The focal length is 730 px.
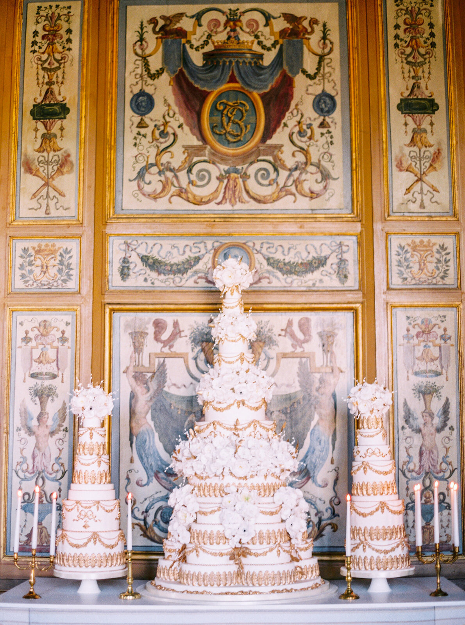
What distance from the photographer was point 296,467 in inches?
195

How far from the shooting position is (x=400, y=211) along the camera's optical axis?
5969 mm

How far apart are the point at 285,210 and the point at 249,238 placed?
38 centimetres

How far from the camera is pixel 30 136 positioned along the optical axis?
6156 mm

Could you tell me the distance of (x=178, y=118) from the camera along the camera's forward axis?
614 centimetres

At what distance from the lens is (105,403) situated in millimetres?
5070

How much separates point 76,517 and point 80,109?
3.36 metres

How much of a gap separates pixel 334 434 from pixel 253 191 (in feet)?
6.82

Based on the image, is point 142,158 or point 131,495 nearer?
point 131,495

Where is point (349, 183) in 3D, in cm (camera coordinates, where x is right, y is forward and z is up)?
(97, 601, 106)

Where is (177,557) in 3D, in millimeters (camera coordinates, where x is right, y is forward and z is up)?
(-358, 4746, -1600)

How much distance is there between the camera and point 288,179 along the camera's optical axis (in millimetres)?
6031

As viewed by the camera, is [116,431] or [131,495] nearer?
[131,495]

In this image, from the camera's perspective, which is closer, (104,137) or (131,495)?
(131,495)

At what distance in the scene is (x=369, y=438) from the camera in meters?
5.03

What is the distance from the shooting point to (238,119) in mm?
6121

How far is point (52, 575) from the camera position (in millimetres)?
5535

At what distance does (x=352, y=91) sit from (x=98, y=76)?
2152mm

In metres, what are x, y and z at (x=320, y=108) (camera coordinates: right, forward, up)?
(0.74, 6.12, 1.72)

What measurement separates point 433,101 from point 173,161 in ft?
7.33

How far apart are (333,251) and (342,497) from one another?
1954 millimetres
